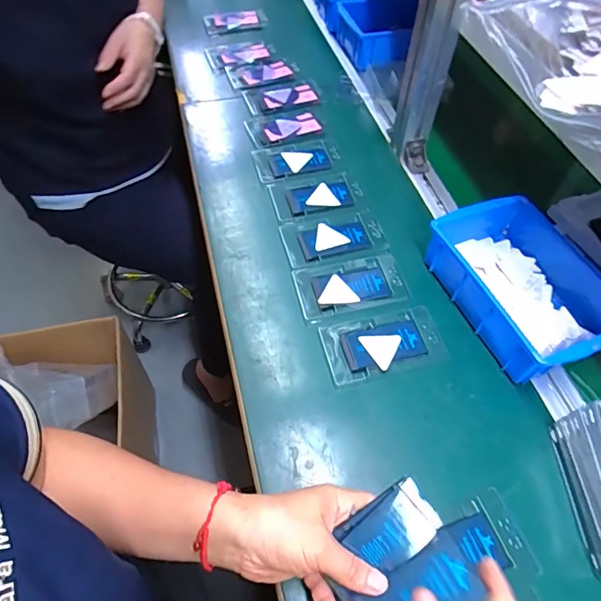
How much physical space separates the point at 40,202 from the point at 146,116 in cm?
24.9

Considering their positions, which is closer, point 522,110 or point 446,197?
point 446,197

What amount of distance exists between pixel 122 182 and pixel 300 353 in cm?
52.7

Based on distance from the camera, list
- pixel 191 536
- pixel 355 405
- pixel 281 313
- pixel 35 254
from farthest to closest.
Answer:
pixel 35 254 > pixel 281 313 > pixel 355 405 > pixel 191 536

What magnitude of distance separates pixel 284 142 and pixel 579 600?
0.619 meters

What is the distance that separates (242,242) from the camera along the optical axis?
22.75 inches

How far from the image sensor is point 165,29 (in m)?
0.855

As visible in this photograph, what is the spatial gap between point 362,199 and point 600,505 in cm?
42.0

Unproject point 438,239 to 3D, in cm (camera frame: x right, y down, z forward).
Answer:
(15.1, -6.7, 49.7)

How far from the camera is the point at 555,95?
36.2 centimetres

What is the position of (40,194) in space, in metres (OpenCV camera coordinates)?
(-0.460, -0.187, 0.801)

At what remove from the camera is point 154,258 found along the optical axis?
3.023 feet

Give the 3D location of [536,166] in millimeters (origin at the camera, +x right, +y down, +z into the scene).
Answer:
(716, -406, 1371)

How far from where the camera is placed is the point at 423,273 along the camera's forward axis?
0.539m

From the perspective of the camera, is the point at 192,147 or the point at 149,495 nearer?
the point at 149,495

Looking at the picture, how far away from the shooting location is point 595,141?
33.9 cm

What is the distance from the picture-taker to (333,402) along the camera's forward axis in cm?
46.3

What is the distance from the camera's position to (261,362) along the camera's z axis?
18.89 inches

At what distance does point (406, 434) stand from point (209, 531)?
0.672ft

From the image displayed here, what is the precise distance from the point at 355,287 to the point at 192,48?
605 mm

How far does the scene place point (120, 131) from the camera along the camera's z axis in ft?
2.594

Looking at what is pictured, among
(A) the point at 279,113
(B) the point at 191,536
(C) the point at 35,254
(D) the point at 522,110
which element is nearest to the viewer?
(B) the point at 191,536
